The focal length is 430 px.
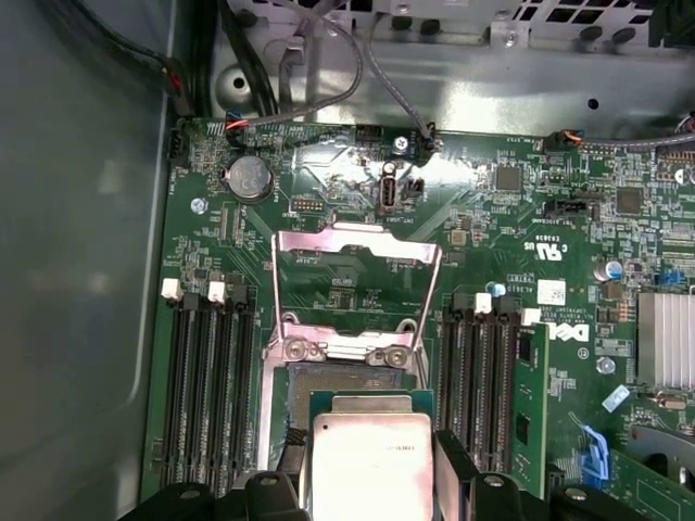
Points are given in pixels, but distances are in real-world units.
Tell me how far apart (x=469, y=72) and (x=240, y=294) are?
0.162 meters

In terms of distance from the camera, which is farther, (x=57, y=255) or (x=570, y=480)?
(x=570, y=480)

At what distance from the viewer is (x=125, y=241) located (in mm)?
177

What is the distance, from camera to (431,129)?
0.188 meters

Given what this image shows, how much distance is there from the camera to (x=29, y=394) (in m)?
0.128

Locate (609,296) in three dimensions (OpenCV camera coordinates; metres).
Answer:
(0.121, 0.015, 0.197)

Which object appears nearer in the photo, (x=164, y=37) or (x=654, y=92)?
(x=164, y=37)

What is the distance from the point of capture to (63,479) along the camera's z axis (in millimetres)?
147

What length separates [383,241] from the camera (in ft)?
0.502

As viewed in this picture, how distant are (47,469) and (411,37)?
0.801ft

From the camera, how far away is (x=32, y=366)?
128 mm

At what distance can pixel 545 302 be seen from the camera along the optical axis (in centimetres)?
20.0

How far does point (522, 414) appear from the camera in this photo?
18.1cm

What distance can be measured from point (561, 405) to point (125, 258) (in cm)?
20.4

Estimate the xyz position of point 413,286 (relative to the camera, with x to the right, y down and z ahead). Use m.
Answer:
(0.031, 0.010, 0.202)

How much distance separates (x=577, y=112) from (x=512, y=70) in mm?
40

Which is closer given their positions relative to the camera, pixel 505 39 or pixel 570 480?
pixel 570 480

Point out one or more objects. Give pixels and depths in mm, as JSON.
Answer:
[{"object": "green board", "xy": [327, 175], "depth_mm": 206}, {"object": "cpu cover", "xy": [357, 240], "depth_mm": 153}]
